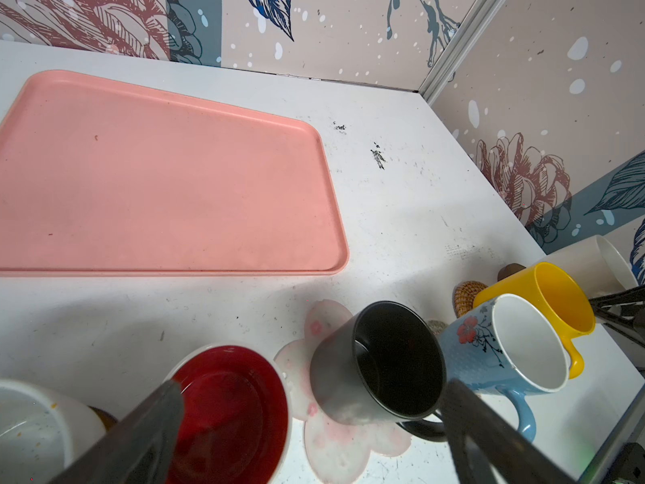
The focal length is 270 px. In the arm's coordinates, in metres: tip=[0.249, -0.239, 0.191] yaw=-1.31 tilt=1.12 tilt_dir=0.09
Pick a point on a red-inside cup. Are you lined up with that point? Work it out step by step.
Red-inside cup: at (234, 410)
Where the gripper would land, going straight down: (238, 425)
Gap right in the image ≈ -0.004 m
Gap up in the image ≈ 0.009 m
Image right, in the arm's axes = (cos(yaw), sin(yaw)) = (cos(-1.31), sin(-1.31)) = (0.258, -0.966)
Image up, in the arm's axes = (-sin(yaw), cos(yaw)) = (0.966, 0.258)
Move = gap right × image right + gap up × image up = -0.004 × (0.258, -0.966) + 0.009 × (0.966, 0.258) = (0.008, 0.006) m
Target = tip + move = (0.249, -0.239) + (0.008, 0.006) = (0.257, -0.233) m
Distance to move = √(0.008² + 0.006²) = 0.010 m
Lined up (within 0.02 m)? 0.010 < 0.02, so yes
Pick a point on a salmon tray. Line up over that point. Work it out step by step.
Salmon tray: at (134, 180)
Where the gripper would land, going straight down: (238, 425)
Gap right in the image ≈ -0.149 m
Gap up in the image ≈ 0.222 m
Image right, in the arm's axes = (cos(yaw), sin(yaw)) = (cos(-1.31), sin(-1.31)) = (0.258, -0.966)
Image up, in the arm's axes = (-sin(yaw), cos(yaw)) = (0.966, 0.258)
Move = gap right × image right + gap up × image up = -0.149 × (0.258, -0.966) + 0.222 × (0.966, 0.258) = (0.176, 0.201) m
Target = tip + move = (0.249, -0.239) + (0.176, 0.201) = (0.425, -0.038) m
Distance to move = √(0.176² + 0.201²) = 0.267 m
Lined up before the move (within 0.02 m)? 0.267 ≥ 0.02, so no
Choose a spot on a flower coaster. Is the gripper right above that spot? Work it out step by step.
Flower coaster: at (339, 448)
Where the gripper would land, going straight down: (238, 425)
Gap right in the image ≈ 0.095 m
Gap up in the image ≈ -0.015 m
Image right, in the arm's axes = (cos(yaw), sin(yaw)) = (cos(-1.31), sin(-1.31)) = (0.258, -0.966)
Image up, in the arm's axes = (-sin(yaw), cos(yaw)) = (0.966, 0.258)
Move = gap right × image right + gap up × image up = 0.095 × (0.258, -0.966) + (-0.015) × (0.966, 0.258) = (0.010, -0.096) m
Target = tip + move = (0.249, -0.239) + (0.010, -0.096) = (0.259, -0.335) m
Distance to move = √(0.010² + (-0.096)²) = 0.097 m
Lined up (within 0.02 m)? 0.097 ≥ 0.02, so no
